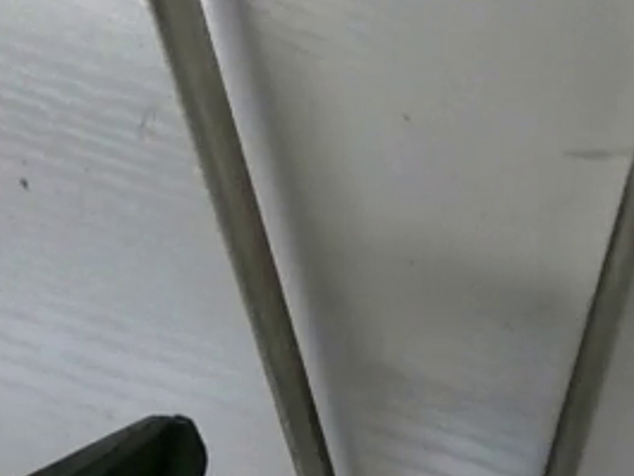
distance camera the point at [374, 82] The point at [374, 82] sits about 0.180 m away.
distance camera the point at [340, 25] The point at [340, 25] sits about 0.179 m away.
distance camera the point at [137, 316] The point at [137, 316] sits about 0.198 m away.
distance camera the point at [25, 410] The point at [25, 410] sits about 0.207 m away.
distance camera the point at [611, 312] The point at [611, 312] sits about 0.181 m away.
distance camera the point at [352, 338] The point at [352, 338] sits about 0.191 m away.
